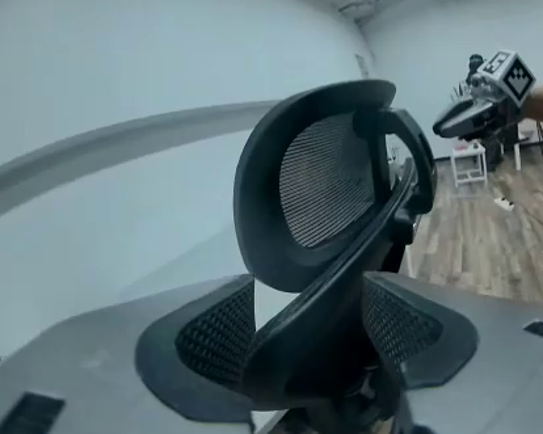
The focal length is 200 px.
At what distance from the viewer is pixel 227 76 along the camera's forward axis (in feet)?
3.373

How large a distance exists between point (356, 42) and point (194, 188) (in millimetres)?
3094

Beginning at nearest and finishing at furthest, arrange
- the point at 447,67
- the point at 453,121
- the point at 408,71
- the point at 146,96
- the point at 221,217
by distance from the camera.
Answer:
the point at 453,121 < the point at 146,96 < the point at 221,217 < the point at 447,67 < the point at 408,71

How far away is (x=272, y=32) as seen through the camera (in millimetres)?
1180

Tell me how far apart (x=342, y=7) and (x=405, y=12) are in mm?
1108

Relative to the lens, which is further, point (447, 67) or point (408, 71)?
point (408, 71)

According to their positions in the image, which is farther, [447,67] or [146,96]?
[447,67]

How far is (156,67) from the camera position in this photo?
30.92 inches

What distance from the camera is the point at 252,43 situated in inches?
43.09

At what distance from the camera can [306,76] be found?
1.443 m

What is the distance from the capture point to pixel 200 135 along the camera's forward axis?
1.070 meters

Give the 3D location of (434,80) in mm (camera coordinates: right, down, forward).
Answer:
(2480, -2037, 1931)

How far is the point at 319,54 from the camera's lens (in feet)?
5.080

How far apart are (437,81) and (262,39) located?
111.48 inches

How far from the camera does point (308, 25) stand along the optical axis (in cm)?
143.8

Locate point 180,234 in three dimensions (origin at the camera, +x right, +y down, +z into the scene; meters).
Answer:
(-0.487, 0.100, 1.058)

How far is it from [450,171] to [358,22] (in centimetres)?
298.1
